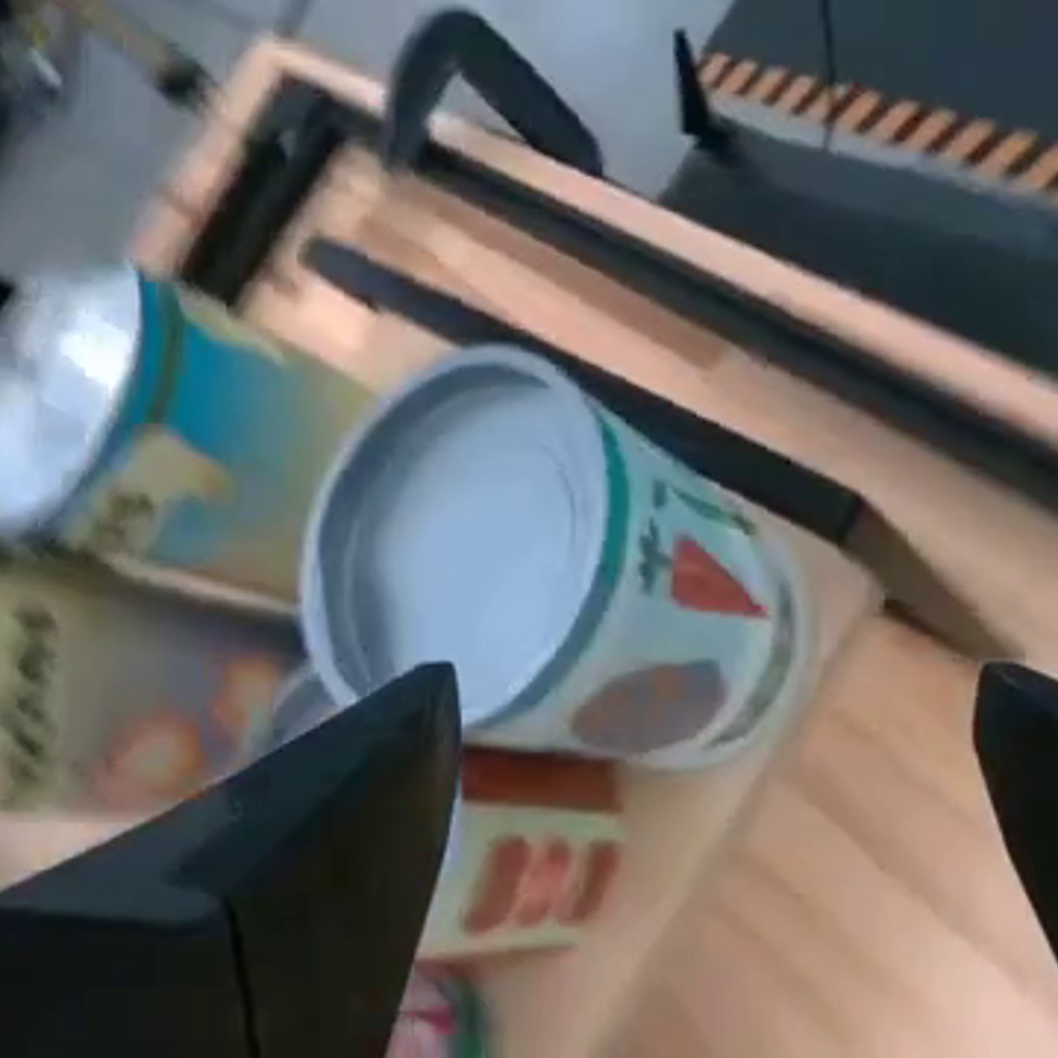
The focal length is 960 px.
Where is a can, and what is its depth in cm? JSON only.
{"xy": [527, 553], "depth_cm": 16.5}
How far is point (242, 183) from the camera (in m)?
0.684
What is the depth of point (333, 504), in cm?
17.3
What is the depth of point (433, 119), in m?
0.588
